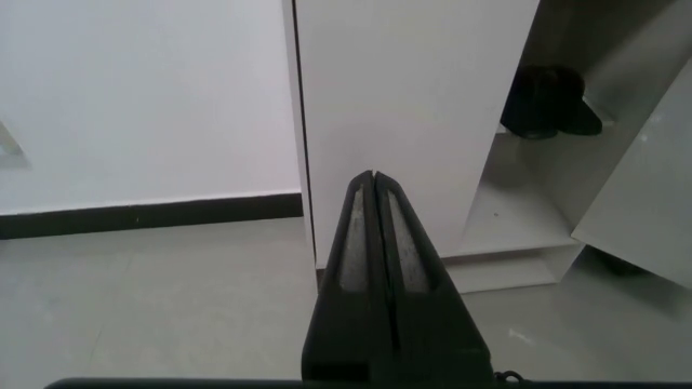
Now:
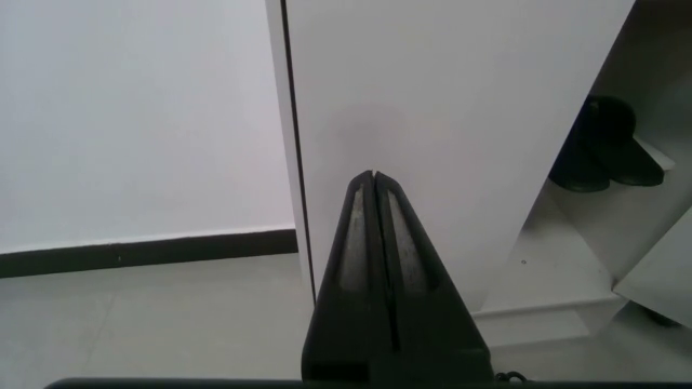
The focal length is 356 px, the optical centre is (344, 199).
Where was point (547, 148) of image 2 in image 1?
[498, 92]
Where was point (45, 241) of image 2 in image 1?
[73, 202]
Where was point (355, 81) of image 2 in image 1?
[348, 31]
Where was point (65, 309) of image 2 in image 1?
[91, 263]
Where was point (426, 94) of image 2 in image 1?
[401, 43]
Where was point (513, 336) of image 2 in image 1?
[488, 282]
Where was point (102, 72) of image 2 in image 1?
[134, 45]
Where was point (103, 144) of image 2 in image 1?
[130, 110]
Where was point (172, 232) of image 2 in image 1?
[186, 195]
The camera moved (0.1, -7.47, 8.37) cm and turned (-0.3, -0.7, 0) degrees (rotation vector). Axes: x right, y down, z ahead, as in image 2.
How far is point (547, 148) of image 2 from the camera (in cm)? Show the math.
In image 1: (498, 92)
Lens distortion: small
Corrected for the turn = (498, 92) rotated by (0.3, 0.7, 0) degrees = (503, 89)
Disparity in y = 89 - 148 = -59 px
Pixels from centre = 89 - 199 = -110 px
Depth = (focal length * move down - pixels from centre * move ahead) / disparity = (356 * (-7.47) - (-110) * 8.37) / (-59) = (-2659.32 - (-920.7)) / (-59) = -1738.62 / (-59) = 29.5 cm
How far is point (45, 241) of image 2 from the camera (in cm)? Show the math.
In image 1: (73, 202)
Lens distortion: small
Corrected for the turn = (73, 202) rotated by (0.3, 0.7, 0) degrees = (80, 200)
Disparity in y = 200 - 241 = -41 px
Pixels from centre = 200 - 199 = 1 px
Depth = (focal length * move down - pixels from centre * move ahead) / disparity = (356 * (-7.47) - 1 * 8.37) / (-41) = (-2659.32 - 8.37) / (-41) = -2667.69 / (-41) = 65.1 cm
